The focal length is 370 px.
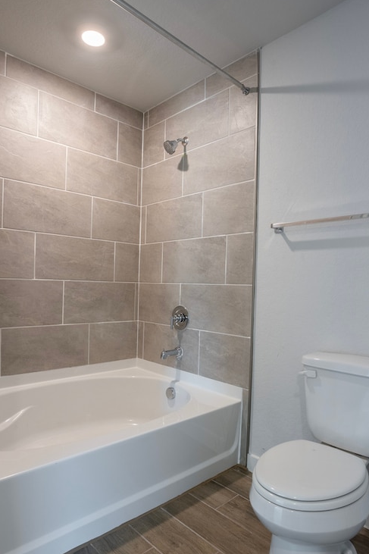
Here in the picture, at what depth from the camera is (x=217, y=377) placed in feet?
7.52

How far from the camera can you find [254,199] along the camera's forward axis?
2.15 m

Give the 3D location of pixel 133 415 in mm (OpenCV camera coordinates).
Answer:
(-362, 991, 2559)

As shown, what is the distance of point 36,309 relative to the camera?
2.32 metres

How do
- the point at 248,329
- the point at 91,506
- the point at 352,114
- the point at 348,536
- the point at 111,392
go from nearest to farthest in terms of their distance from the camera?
the point at 348,536 < the point at 91,506 < the point at 352,114 < the point at 248,329 < the point at 111,392

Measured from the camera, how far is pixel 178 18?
1959mm

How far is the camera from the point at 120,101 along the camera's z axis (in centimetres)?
278

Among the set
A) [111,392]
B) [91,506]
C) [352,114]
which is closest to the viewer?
[91,506]

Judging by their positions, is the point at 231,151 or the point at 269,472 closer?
the point at 269,472

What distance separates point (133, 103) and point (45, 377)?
6.76ft

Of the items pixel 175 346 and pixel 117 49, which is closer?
pixel 117 49

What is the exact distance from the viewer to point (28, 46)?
2165 mm

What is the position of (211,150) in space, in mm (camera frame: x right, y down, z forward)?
(168, -800, 2402)

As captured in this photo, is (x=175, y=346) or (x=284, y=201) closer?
(x=284, y=201)

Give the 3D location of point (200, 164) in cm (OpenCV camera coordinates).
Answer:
(10, -73, 246)

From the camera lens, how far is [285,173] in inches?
79.4

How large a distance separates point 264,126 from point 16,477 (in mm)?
2085

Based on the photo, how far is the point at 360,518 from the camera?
114 centimetres

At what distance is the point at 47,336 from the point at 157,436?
1.07 metres

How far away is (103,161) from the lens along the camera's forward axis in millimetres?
2671

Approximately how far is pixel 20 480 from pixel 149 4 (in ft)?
7.17

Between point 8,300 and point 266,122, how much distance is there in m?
1.82

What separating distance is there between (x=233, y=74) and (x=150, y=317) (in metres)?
1.69
